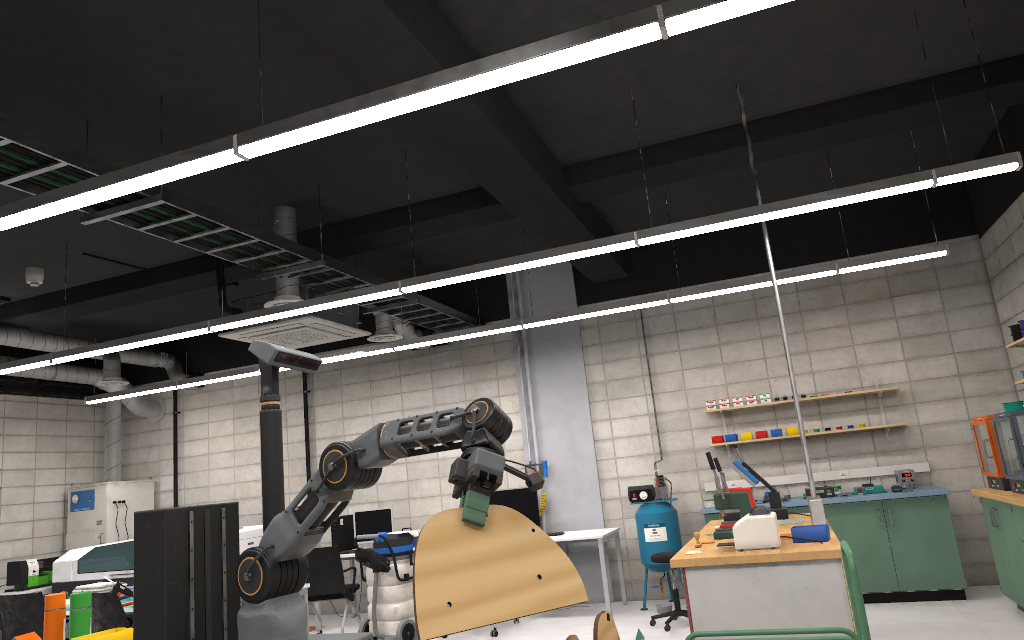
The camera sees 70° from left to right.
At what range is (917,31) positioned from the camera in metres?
4.269

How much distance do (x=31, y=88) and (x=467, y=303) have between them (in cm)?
499.3

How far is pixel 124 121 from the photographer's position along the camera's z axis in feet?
14.255

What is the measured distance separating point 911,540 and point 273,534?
5893 millimetres

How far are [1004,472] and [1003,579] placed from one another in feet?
3.004

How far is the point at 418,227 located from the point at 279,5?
3207 millimetres

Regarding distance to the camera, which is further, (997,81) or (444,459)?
(444,459)

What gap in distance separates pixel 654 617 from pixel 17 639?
15.302 ft

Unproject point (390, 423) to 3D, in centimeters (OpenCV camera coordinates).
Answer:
(-23.4, 20.0, 140.7)

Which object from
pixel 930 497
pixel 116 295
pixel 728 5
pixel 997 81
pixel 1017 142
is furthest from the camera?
pixel 116 295

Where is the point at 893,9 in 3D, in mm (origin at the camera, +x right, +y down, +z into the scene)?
(2106, -1714, 4024)

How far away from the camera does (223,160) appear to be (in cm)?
277.1

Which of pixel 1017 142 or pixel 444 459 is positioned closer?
pixel 1017 142

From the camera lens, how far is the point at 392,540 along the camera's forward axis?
21.015 feet

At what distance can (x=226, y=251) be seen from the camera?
5.062 meters

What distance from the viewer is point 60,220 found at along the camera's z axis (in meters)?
5.661

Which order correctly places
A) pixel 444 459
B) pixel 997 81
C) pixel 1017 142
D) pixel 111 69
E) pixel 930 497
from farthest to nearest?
pixel 444 459, pixel 930 497, pixel 1017 142, pixel 997 81, pixel 111 69

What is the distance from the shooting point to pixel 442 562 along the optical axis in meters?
1.120

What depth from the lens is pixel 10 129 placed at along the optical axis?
3.274m

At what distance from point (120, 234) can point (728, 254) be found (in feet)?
18.438

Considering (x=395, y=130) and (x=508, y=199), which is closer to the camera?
(x=395, y=130)

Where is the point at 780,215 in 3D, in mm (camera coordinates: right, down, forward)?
(1513, -589, 4109)

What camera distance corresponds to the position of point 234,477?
9.060m
